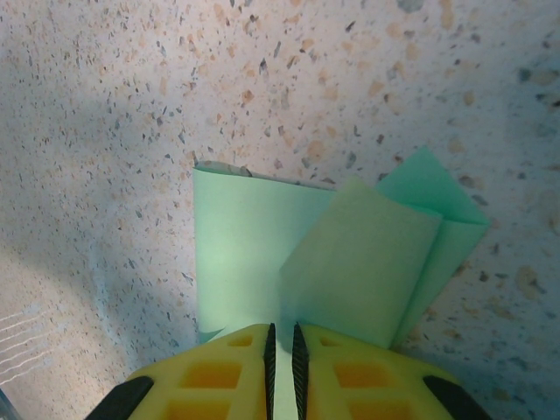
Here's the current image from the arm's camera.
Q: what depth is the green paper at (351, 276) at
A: Around 7.8 centimeters.
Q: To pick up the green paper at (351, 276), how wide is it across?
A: Around 2.8 centimeters, I'd say.
